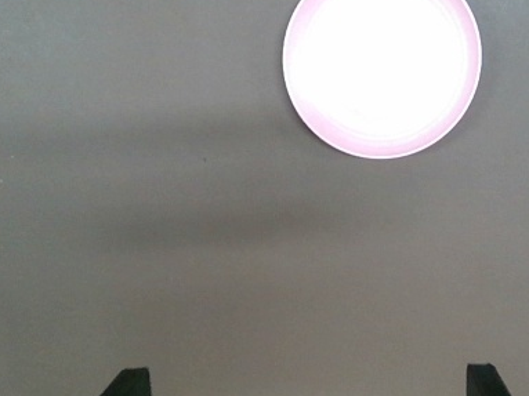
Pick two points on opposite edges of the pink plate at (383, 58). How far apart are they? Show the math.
True span ~ 19.8 cm
Opposite edges: (282, 57), (481, 57)
Span in the image = 481 - 282 = 199 px
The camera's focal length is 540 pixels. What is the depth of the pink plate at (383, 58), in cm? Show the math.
Distance from the camera = focal length * true span / span in the image = 540 * 19.8 / 199 = 53.7 cm
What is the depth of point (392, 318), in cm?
62.4
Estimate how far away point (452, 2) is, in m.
0.522
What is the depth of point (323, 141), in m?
0.560
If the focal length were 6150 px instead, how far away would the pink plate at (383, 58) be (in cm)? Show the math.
Distance from the camera = focal length * true span / span in the image = 6150 * 19.8 / 199 = 611.9 cm
